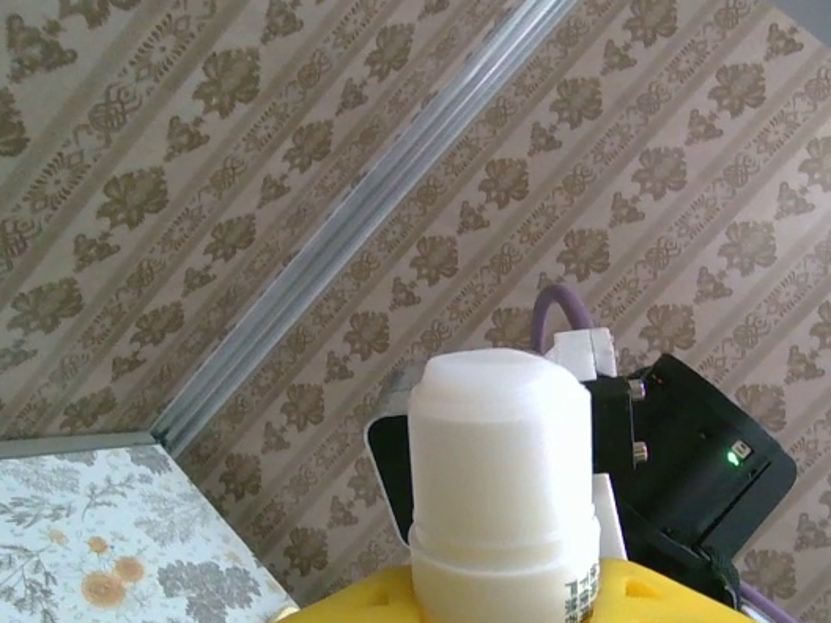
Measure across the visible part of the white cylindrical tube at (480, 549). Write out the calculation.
Actual span: about 2.4 cm
Edges: (411, 551), (598, 548)
Span in pixels = sqrt((598 - 411)^2 + (551 - 548)^2) = 187 px
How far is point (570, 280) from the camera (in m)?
0.778
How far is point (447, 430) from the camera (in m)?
0.071
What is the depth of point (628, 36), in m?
0.775
